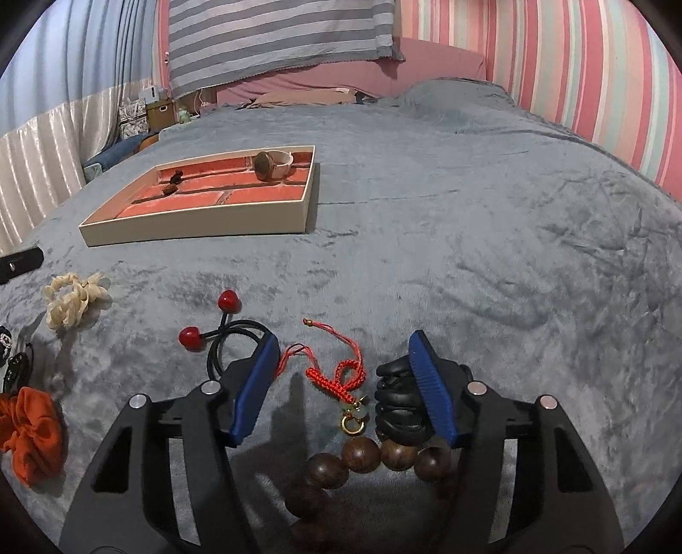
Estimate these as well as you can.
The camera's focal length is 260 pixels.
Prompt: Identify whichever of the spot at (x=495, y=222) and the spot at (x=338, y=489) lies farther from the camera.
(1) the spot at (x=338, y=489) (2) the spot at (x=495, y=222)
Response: (2)

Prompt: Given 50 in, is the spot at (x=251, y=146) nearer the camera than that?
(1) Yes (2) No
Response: (1)

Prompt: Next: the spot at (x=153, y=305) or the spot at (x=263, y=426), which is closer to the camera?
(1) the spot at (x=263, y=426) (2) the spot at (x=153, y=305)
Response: (1)

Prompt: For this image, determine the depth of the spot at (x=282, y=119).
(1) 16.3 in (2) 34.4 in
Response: (2)

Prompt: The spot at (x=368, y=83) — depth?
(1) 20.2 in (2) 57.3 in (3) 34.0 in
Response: (2)

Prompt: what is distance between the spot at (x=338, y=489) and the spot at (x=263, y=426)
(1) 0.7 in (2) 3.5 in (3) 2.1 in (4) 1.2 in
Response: (3)

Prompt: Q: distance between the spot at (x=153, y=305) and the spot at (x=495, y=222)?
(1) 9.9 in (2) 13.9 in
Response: (2)

